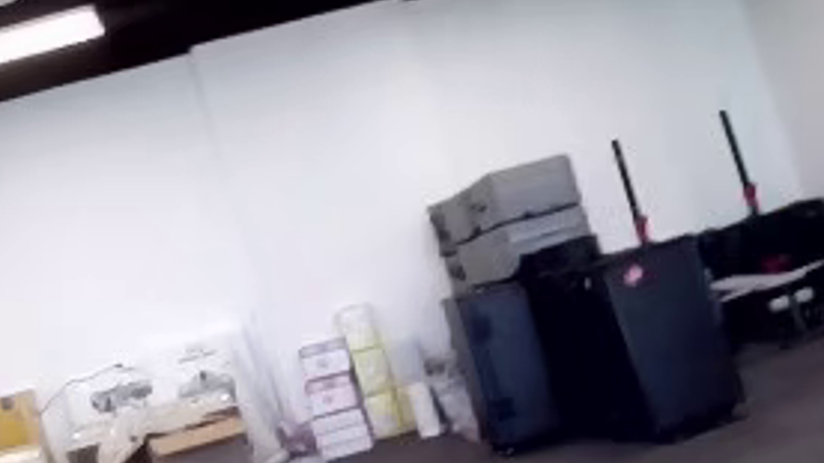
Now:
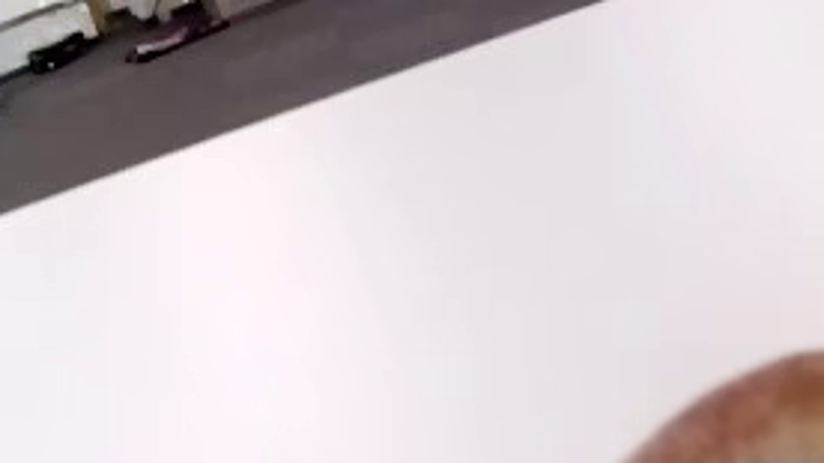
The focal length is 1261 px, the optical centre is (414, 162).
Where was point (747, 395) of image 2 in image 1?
out of view
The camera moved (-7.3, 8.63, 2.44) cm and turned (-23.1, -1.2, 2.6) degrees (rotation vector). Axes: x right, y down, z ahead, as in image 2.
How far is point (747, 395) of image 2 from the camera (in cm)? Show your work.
In image 1: out of view, so can't triangulate
Depth by eye ~ 14.5 cm
